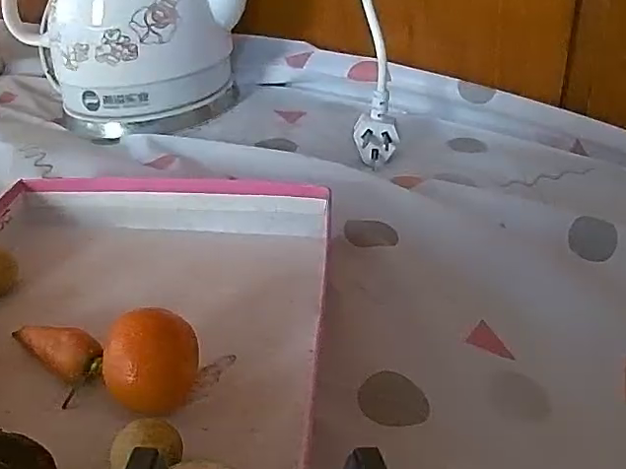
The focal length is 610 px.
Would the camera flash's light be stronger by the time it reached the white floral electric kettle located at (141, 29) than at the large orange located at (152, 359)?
no

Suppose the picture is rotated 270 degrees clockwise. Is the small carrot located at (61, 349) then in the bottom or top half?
bottom

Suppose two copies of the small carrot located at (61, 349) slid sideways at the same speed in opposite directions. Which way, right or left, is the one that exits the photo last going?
right

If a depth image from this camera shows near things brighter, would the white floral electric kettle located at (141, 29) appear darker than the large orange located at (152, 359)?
yes

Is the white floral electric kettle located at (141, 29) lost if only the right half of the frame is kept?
yes

